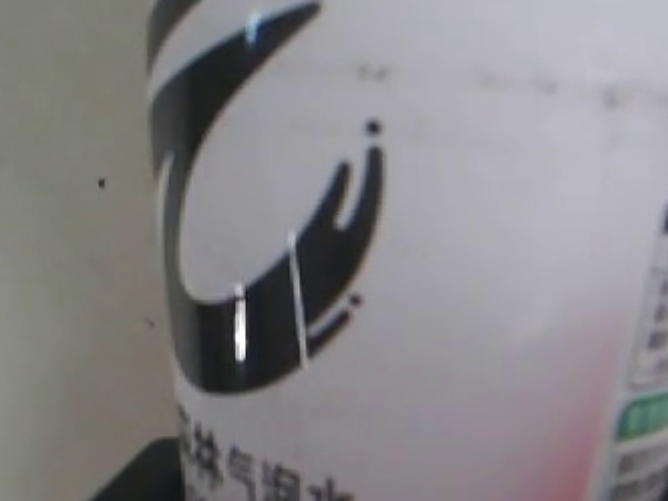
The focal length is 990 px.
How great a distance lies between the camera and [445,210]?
7.8cm

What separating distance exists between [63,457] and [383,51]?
111 millimetres

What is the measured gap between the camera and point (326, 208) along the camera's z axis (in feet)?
0.264

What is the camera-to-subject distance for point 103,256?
0.157m

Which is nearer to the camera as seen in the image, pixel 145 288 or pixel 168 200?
pixel 168 200

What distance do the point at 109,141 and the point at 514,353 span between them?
0.092 meters

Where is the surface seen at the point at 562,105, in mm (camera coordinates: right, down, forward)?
(18, -11, 76)

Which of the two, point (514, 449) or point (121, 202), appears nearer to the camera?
point (514, 449)

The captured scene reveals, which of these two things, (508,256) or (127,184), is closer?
(508,256)

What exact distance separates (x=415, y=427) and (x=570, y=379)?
1.4 centimetres

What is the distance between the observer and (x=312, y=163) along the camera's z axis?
8.0cm

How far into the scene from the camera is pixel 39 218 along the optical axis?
158mm

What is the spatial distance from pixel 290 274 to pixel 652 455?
3.8 cm

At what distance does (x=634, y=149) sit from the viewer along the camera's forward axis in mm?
78

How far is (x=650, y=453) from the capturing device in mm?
90

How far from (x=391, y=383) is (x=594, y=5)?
0.113 feet

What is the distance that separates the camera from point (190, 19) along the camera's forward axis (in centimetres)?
8.7

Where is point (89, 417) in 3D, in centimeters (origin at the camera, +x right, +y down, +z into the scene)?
(-3.9, 2.7, 16.2)

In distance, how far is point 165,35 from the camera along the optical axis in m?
0.090

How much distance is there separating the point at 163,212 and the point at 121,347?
0.232 ft

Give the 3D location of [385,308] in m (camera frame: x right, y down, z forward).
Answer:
(0.004, 0.005, 0.081)
